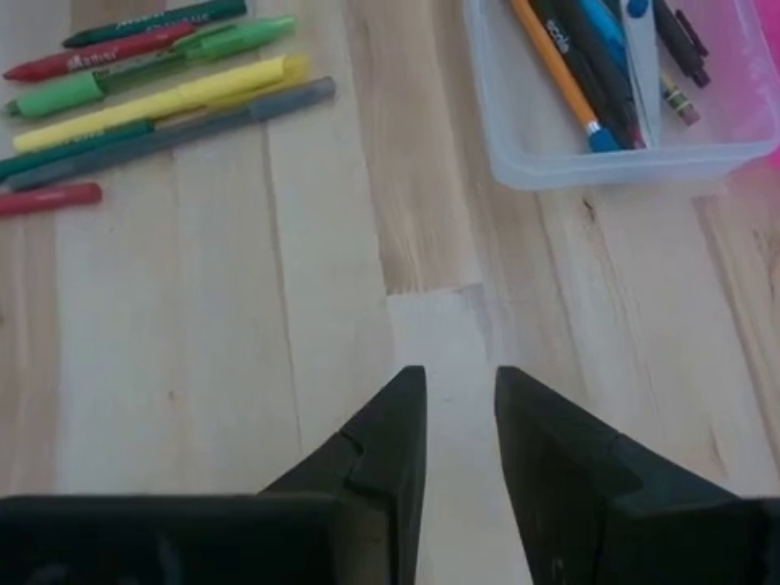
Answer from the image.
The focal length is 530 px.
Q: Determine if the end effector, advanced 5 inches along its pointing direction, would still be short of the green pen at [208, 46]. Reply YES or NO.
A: YES
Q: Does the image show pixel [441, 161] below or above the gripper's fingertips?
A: above
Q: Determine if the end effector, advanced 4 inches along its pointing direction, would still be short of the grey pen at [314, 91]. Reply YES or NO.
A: YES
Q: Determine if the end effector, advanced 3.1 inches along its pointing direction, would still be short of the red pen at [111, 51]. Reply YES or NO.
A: YES
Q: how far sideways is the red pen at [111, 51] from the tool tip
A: 154 millimeters to the left
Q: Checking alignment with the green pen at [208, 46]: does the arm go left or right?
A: left
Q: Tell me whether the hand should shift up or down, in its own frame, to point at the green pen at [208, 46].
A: up
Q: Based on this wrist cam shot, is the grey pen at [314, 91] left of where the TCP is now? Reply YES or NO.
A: YES
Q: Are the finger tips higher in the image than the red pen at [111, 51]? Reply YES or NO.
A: NO
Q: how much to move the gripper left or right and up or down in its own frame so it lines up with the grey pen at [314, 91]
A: 57 millimeters to the left; 60 millimeters up
